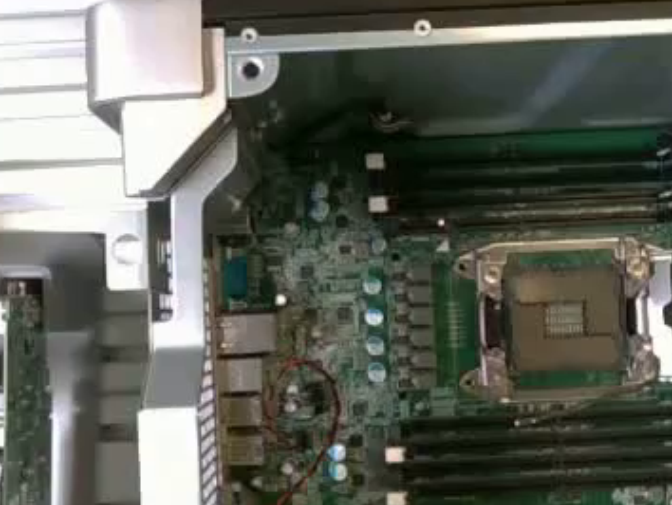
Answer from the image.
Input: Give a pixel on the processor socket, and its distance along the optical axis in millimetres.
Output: (x=566, y=317), 360 millimetres
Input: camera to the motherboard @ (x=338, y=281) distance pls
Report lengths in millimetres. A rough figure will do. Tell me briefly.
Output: Looking through the camera, the motherboard @ (x=338, y=281) is about 364 millimetres away.
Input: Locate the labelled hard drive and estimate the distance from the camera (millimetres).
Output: I can't see the labelled hard drive here.
